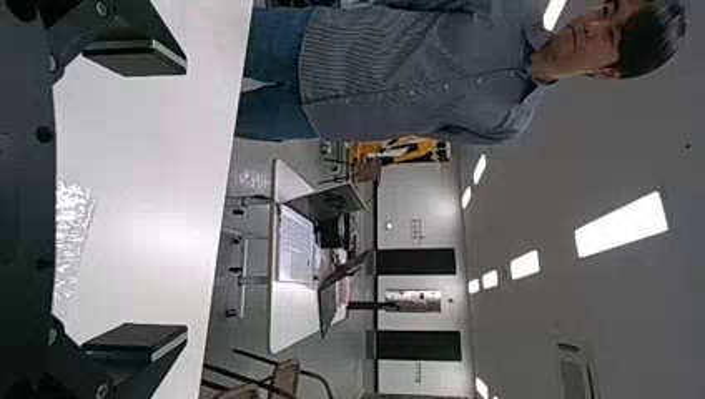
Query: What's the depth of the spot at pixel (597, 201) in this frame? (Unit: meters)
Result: The depth is 3.069 meters.
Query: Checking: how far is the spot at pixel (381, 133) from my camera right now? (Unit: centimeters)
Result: It's 107.3 centimeters away.
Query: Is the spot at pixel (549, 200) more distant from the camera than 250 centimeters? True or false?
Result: True
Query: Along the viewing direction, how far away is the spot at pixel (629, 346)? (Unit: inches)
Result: That's 105.1 inches.
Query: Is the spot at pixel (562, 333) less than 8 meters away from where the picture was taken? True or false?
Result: True
